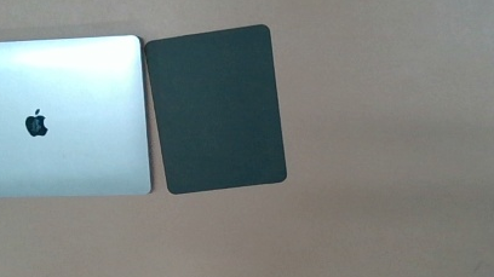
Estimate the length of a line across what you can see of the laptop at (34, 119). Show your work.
True span ≈ 20.9 cm
Edges: (30, 41), (38, 195)
Span in the image = √((38 − 30)² + (195 − 41)²) = 154 px
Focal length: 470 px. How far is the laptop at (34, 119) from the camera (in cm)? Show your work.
Depth = focal length × true span / span in the image = 470 × 20.9 / 154 = 63.8 cm
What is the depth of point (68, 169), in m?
0.644
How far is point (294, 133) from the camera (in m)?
0.623
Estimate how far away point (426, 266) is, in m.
0.647
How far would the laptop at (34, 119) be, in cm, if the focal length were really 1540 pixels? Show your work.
Depth = focal length × true span / span in the image = 1540 × 20.9 / 154 = 209.0 cm
